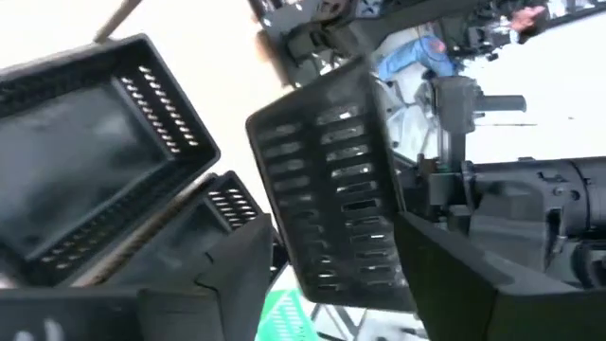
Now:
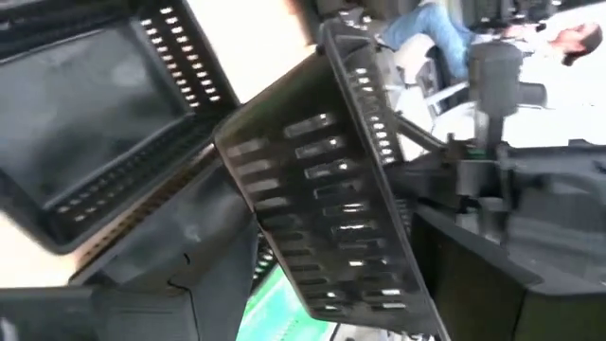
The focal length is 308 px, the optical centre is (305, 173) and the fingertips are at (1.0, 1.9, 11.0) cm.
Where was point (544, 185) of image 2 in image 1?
[500, 189]
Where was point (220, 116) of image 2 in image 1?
[199, 159]
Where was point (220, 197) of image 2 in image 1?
[202, 234]
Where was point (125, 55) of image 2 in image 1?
[107, 110]
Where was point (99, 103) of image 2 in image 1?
[84, 156]
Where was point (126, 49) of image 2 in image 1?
[108, 105]
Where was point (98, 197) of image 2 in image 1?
[80, 245]
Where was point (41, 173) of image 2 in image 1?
[27, 227]
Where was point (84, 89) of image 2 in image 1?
[69, 144]
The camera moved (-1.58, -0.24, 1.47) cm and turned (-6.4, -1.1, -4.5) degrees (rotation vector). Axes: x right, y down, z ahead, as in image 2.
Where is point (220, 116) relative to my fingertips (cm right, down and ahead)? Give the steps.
In image 1: (199, 159)
Lens distortion: small
Corrected for the turn = (199, 159) rotated by (6.4, 1.1, 4.5) degrees = (207, 116)
Shift in x = 207 - 220 = -13 px
Pixels from centre = 207 - 305 = -98 px
Depth = (focal length · move right - pixels from centre · move ahead) / shift = (308 · (-1.58) - (-98) · 1.47) / (-13) = (-486.64 - (-144.06)) / (-13) = -342.58 / (-13) = 26.4 cm
Right of the camera ≈ -7.4 cm
Down from the camera ≈ -5.0 cm
From the fingertips = (right, down, depth) - fingertips = (-7.4, -5.0, 26.4) - (1.0, 1.9, 11.0) = (-8.4, -6.9, 15.4) cm
Between the fingers? no
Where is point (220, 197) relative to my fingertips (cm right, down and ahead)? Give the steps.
In image 1: (202, 234)
Lens distortion: small, but the parallax is too slight for a reliable depth
Estimated depth ≈ 31.6 cm
Right of the camera = (x - centre x) · depth / focal length = (220 - 305) · 31.6 / 308 = -8.7 cm
Down from the camera = (y - centre y) · depth / focal length = (197 - 173) · 31.6 / 308 = 2.5 cm
From the fingertips = (right, down, depth) - fingertips = (-8.7, 2.5, 31.6) - (1.0, 1.9, 11.0) = (-9.7, 0.6, 20.6) cm
Between the fingers? no
